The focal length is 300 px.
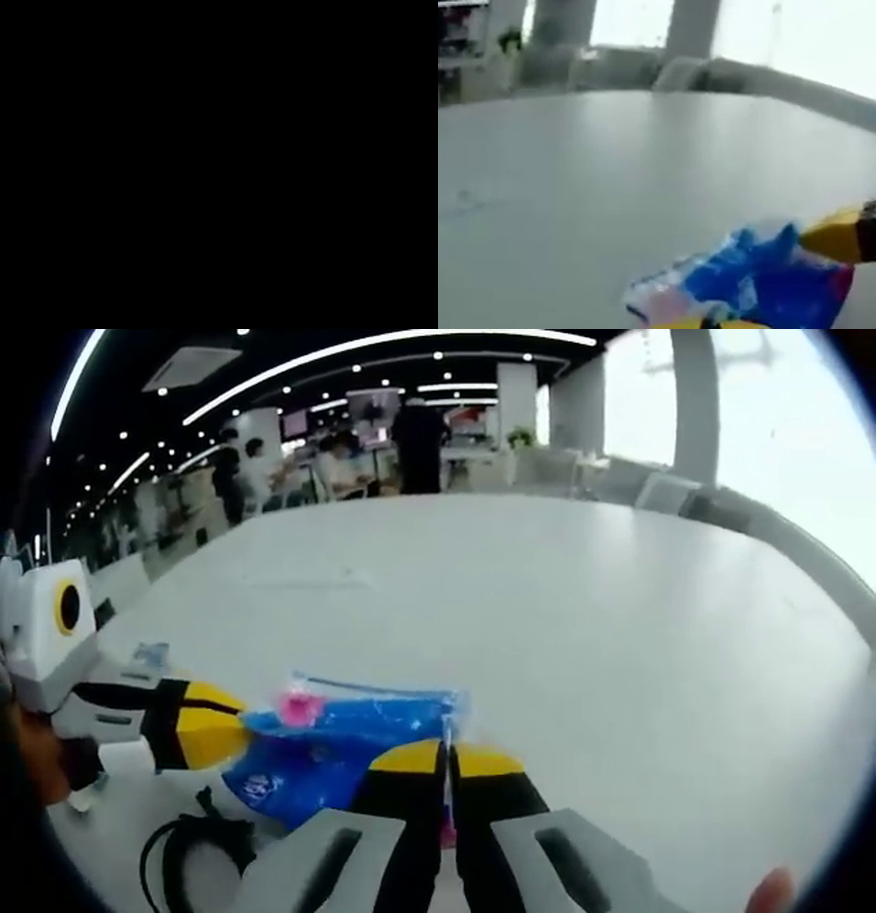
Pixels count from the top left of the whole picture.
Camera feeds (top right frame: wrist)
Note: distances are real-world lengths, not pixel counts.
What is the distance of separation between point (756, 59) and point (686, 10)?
974 millimetres

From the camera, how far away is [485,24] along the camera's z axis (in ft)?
14.640

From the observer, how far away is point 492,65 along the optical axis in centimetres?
234.8

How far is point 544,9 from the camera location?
18.478 ft

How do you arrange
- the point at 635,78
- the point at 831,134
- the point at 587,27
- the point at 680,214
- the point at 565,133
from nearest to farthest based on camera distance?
the point at 680,214
the point at 565,133
the point at 831,134
the point at 635,78
the point at 587,27

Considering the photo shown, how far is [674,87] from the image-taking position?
1.284 meters

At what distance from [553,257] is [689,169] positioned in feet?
0.831

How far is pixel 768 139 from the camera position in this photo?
66.3 centimetres

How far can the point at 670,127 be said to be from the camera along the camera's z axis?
64.4 cm

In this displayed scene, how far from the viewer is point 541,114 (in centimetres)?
65.3

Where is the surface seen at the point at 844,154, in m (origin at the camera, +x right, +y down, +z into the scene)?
(0.492, -0.038, 0.678)

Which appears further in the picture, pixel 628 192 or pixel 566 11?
pixel 566 11

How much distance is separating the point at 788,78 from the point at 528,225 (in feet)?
7.379

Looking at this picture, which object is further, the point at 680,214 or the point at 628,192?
the point at 628,192

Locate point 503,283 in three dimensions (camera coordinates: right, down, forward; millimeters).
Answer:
(-117, 82, 186)

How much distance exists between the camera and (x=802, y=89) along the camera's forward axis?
1997 millimetres

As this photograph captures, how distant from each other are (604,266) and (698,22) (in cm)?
284.9
